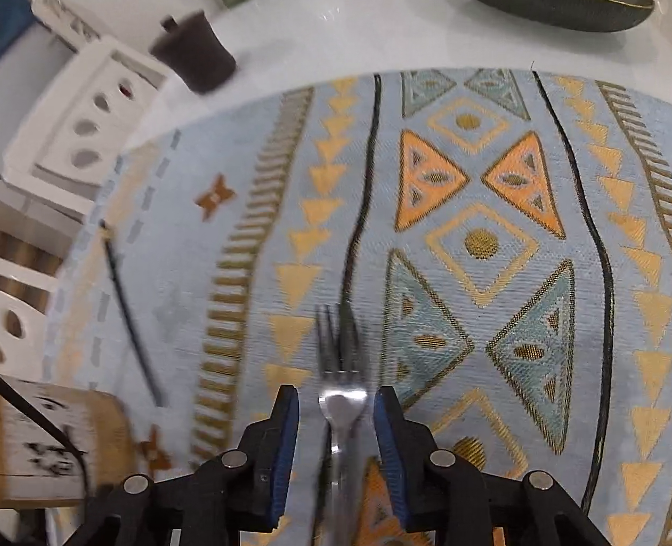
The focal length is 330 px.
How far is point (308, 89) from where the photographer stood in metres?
0.26

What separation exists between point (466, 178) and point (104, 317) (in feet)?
0.97

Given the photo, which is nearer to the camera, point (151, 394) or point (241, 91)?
point (151, 394)

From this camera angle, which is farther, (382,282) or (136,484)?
(382,282)

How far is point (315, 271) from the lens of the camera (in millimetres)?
171

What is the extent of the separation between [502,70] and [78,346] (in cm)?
43.9

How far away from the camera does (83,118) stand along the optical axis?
0.39 meters

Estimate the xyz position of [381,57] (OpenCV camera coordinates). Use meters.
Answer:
(0.041, -0.193, 0.246)

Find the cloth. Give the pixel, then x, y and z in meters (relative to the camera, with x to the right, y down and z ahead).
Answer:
(498,276), at (0.073, 0.000, 0.136)

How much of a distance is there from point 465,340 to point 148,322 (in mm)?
208

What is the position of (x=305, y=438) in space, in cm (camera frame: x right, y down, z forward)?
(-1.4, 7.8, 14.2)

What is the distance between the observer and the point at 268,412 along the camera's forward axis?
153 millimetres

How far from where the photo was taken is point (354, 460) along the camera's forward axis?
131mm

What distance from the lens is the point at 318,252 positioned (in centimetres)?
17.6

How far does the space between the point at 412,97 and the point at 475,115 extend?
0.162 ft

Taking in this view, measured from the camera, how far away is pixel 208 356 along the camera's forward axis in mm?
179

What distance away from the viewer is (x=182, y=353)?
18.8cm

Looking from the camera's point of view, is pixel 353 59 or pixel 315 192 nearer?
pixel 315 192
